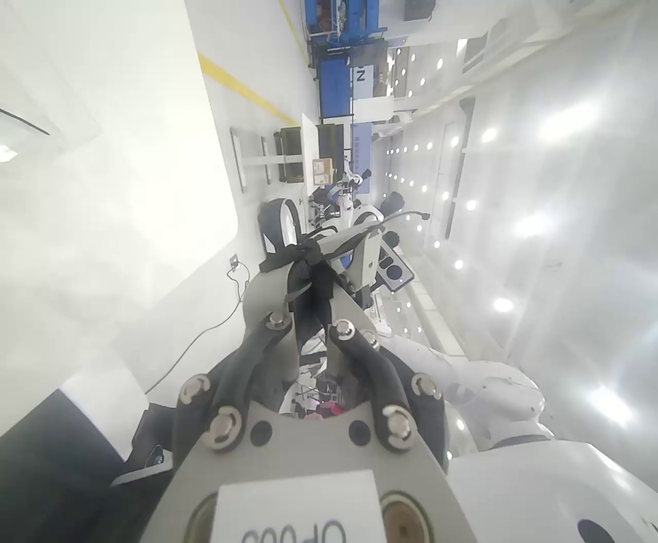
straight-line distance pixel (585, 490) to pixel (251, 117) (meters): 2.66
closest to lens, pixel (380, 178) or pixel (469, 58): pixel (469, 58)
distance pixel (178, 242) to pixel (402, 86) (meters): 7.36
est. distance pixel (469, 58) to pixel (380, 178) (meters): 2.83
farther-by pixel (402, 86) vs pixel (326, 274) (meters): 5.56
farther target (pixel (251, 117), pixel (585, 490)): pixel (251, 117)
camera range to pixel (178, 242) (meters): 0.38
